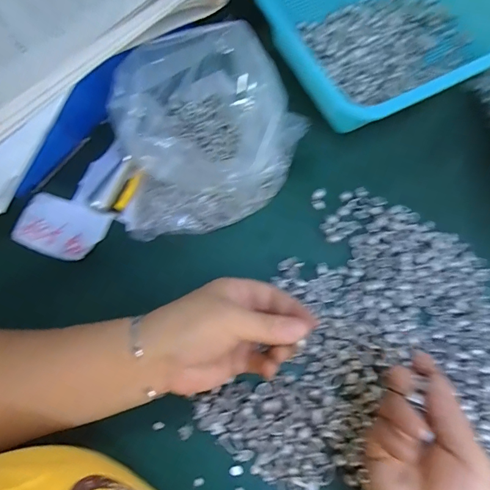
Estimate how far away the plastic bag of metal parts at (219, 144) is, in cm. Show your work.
Endpoints: (208, 24), (208, 232)
Physical size ≈ 18.7 cm
Size in the image = 232 − 24 = 208 px
Focal length ≈ 380 px
Distance = focal length × physical size ÷ size in the image = 380 × 18.7 ÷ 208 = 34.2 cm
